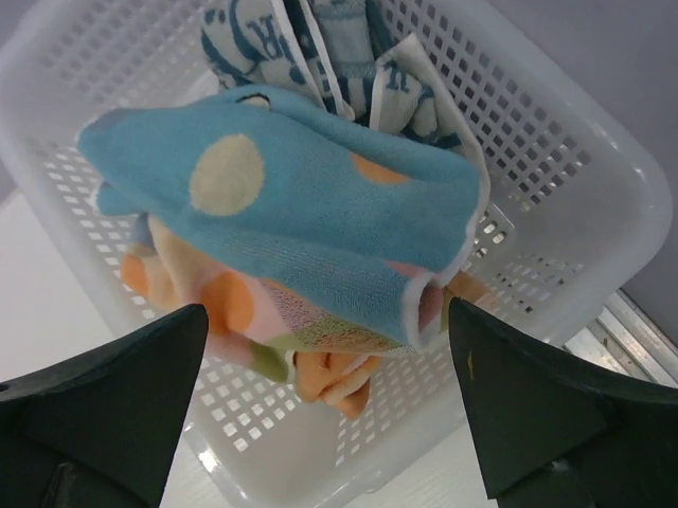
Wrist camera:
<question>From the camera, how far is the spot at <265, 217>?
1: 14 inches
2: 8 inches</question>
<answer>2: 8 inches</answer>
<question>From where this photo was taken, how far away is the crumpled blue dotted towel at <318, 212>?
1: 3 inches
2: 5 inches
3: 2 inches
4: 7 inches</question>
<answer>4: 7 inches</answer>
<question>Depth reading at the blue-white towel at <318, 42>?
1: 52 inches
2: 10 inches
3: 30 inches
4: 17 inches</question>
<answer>2: 10 inches</answer>
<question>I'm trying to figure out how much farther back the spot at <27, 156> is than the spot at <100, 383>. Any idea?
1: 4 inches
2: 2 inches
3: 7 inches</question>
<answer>3: 7 inches</answer>
